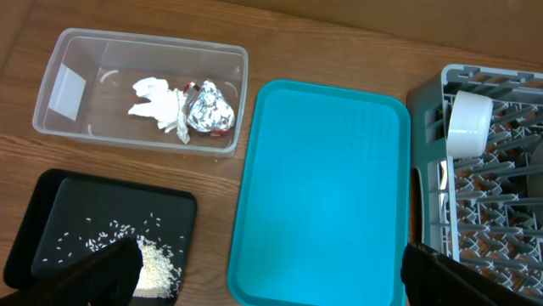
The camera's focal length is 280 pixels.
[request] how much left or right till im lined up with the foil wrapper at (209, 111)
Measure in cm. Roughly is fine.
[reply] 11 to the left
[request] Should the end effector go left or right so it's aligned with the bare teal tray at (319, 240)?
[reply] right
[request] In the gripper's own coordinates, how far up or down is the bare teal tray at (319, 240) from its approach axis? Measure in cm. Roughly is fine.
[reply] 28 down
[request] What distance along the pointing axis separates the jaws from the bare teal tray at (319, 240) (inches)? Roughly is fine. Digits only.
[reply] 12
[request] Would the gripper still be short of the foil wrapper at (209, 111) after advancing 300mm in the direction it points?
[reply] Yes
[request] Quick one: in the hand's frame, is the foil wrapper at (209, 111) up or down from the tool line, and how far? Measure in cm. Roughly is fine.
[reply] 8 down
